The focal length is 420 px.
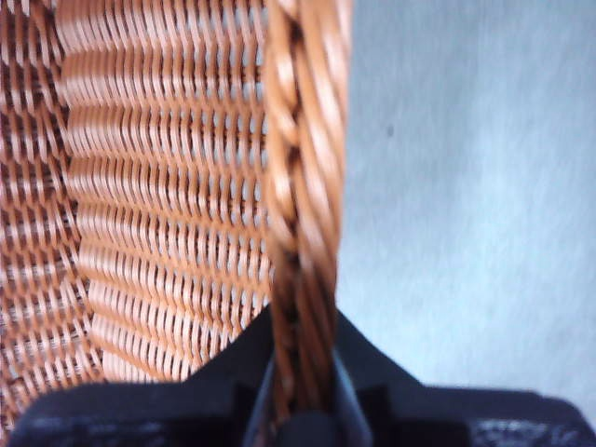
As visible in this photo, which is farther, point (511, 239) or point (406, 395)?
point (511, 239)

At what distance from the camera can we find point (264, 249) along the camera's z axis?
0.545ft

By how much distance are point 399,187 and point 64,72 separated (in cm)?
22.6

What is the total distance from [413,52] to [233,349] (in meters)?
0.28

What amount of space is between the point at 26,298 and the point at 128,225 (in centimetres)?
7.6

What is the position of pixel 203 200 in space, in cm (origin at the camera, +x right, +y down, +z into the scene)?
(-4.4, -0.9, 18.0)

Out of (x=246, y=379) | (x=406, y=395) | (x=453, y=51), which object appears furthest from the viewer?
(x=453, y=51)

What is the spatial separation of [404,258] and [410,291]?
1.05 inches

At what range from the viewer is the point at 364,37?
1.020 feet

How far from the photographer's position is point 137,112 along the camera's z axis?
19.1 cm

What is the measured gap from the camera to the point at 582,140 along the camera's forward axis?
0.979 feet

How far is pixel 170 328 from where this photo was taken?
19.9cm

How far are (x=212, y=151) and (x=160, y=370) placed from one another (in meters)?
0.11

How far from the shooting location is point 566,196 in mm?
304

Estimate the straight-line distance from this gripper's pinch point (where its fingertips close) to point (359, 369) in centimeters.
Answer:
5.0

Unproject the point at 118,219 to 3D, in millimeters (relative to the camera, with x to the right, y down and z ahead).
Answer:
(-92, -1, 208)

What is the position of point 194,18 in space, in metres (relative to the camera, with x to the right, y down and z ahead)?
(-0.044, -0.081, 0.167)

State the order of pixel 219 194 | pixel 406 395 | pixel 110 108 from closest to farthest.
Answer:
pixel 406 395 < pixel 219 194 < pixel 110 108

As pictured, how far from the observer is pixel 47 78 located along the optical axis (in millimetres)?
214

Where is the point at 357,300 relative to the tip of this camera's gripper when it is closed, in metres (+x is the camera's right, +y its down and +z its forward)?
(0.041, 0.036, 0.198)

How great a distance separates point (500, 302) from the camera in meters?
0.32

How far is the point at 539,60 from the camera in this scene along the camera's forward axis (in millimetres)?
297

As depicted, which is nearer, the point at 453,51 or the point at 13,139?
the point at 13,139

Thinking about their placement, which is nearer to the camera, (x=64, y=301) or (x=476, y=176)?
(x=64, y=301)

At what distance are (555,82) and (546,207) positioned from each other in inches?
3.47

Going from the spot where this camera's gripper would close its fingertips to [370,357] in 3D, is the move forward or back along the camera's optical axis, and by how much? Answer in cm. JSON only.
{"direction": "back", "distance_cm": 4.2}

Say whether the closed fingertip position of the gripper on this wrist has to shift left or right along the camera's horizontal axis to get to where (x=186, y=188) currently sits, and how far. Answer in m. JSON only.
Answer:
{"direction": "left", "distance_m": 0.052}
